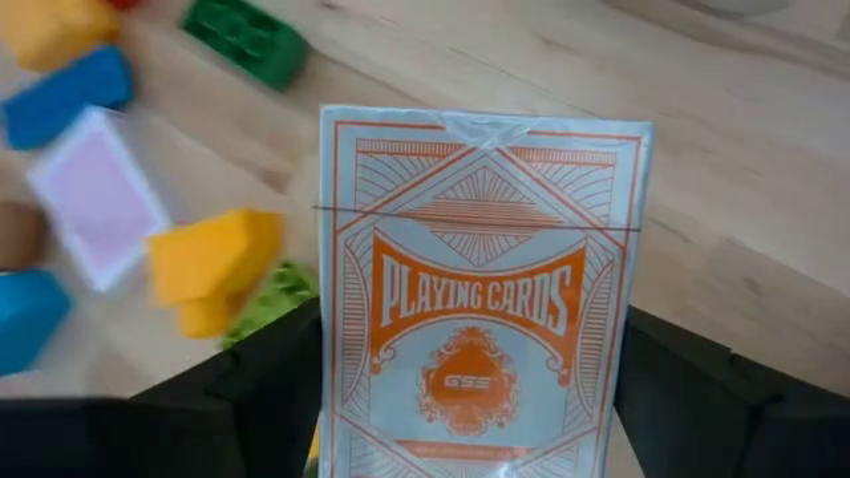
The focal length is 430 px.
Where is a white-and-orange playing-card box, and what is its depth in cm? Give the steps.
Pixel: (482, 205)
Endpoints: (321, 291), (626, 297)
Size in the image = sqrt((626 - 321)**2 + (297 - 291)**2) = 305 px
Real size ~ 6.4 cm
Distance from the camera = focal length * real size / size in the image = 430 * 6.4 / 305 = 9.0 cm
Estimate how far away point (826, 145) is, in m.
0.17
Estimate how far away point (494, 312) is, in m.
0.09
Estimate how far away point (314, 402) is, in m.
0.09
